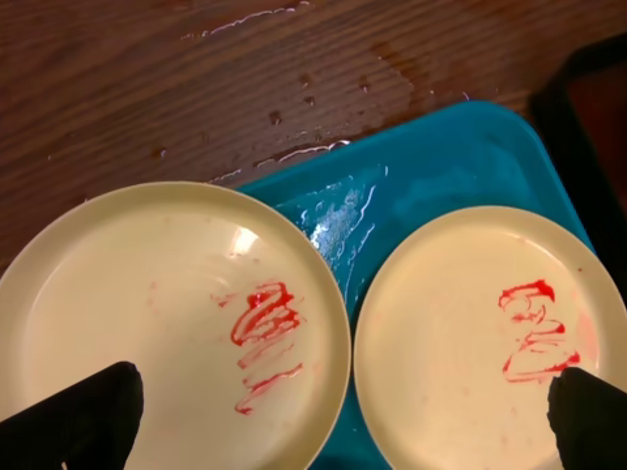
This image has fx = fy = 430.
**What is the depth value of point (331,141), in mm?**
284 mm or so.

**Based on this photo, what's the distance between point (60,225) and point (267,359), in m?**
I get 0.129 m.

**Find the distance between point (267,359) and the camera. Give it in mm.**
Roughly 249 mm from the viewpoint.

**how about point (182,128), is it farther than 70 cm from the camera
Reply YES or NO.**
NO

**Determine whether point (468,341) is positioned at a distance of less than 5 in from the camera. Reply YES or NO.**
NO

